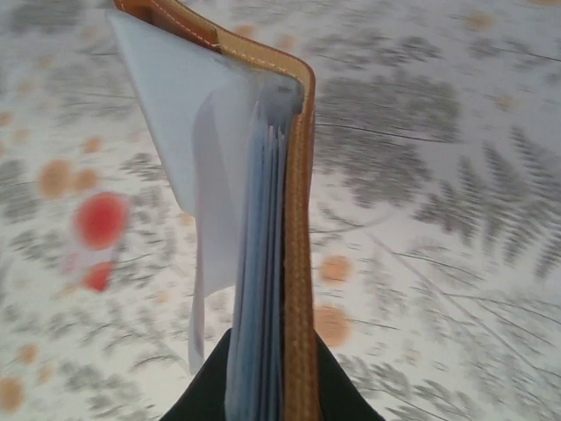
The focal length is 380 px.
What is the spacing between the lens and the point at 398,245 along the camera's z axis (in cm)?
25.8

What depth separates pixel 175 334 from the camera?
291 mm

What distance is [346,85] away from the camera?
295mm

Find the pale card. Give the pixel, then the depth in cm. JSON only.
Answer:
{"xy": [98, 238], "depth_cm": 33.1}

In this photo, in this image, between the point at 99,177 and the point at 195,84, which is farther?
the point at 99,177

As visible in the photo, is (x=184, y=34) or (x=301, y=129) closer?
(x=301, y=129)

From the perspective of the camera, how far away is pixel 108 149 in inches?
13.79

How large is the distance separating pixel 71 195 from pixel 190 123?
285mm

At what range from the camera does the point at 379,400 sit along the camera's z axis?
24.1 centimetres

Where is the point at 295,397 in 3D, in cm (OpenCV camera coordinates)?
(0.2, 3.0, 6.0)

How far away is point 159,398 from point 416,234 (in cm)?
22.6

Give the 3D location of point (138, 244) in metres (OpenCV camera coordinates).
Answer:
(-0.122, 0.029, 0.318)

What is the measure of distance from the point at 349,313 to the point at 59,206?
286mm

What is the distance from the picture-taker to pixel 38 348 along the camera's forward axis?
12.79 inches

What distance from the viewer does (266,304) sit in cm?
6.7

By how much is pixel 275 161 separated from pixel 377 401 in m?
0.22

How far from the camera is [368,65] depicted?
0.29m

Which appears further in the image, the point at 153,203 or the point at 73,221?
the point at 73,221
